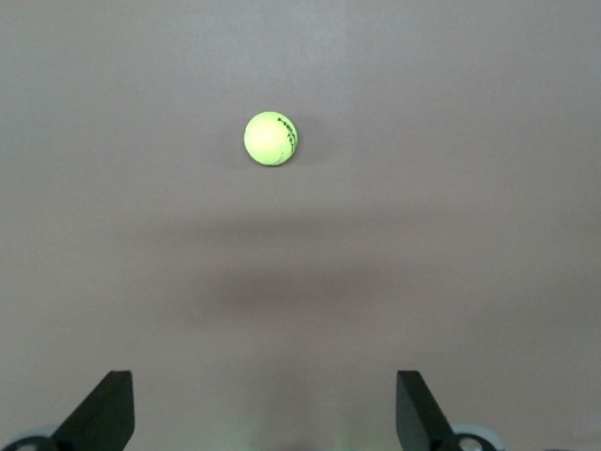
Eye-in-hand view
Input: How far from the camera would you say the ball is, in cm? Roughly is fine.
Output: 53
